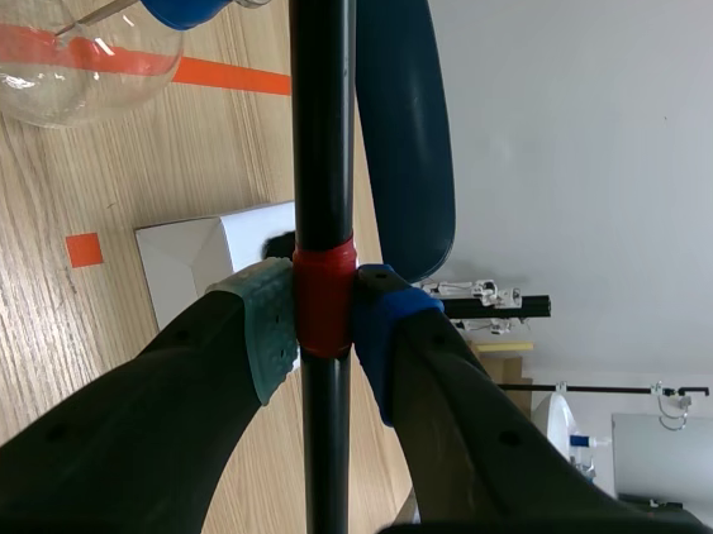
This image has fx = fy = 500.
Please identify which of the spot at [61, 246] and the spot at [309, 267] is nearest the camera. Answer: the spot at [309, 267]
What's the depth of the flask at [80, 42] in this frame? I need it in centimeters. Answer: 23.0 centimeters
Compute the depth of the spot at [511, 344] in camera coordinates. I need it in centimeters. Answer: 235.0 centimeters
